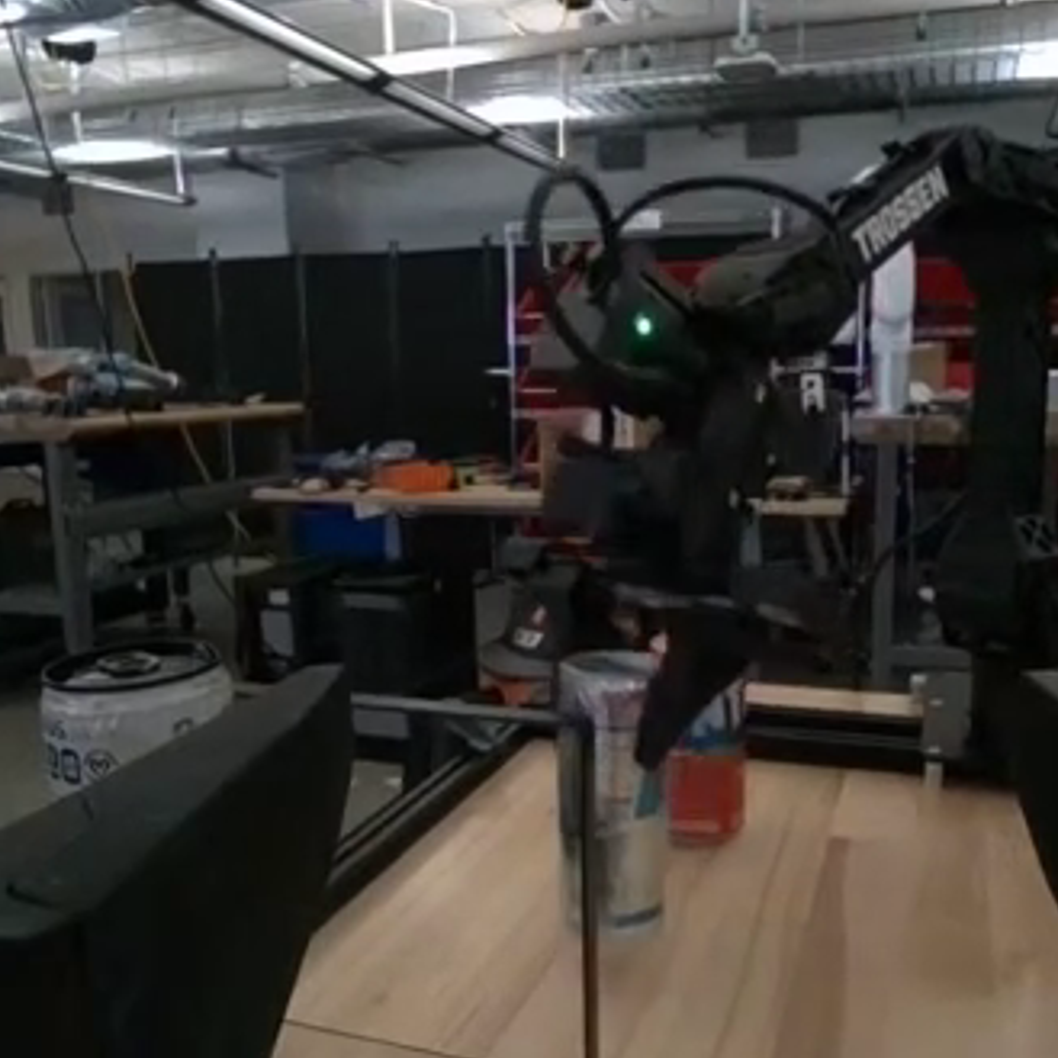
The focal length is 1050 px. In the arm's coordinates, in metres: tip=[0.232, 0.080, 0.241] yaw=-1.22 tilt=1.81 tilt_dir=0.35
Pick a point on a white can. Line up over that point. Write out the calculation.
White can: at (139, 693)
Where the gripper would land: below the image
Offset right in the image ≈ -0.155 m
Offset up in the image ≈ 0.199 m
Image right, in the arm's axes = (cos(yaw), sin(yaw)) = (cos(-1.22), sin(-1.22)) = (0.344, -0.939)
Image up, in the arm's axes = (-sin(yaw), cos(yaw)) = (0.939, 0.344)
Move = offset right × image right + offset up × image up = -0.155 × (0.344, -0.939) + 0.199 × (0.939, 0.344) = (0.134, 0.214) m
New position = tip + move = (0.232, 0.080) + (0.134, 0.214) = (0.366, 0.294) m
Distance to move = √(0.134² + 0.214²) = 0.252 m
Lined up before moving (within 0.02 m)? 0.252 ≥ 0.02, so no
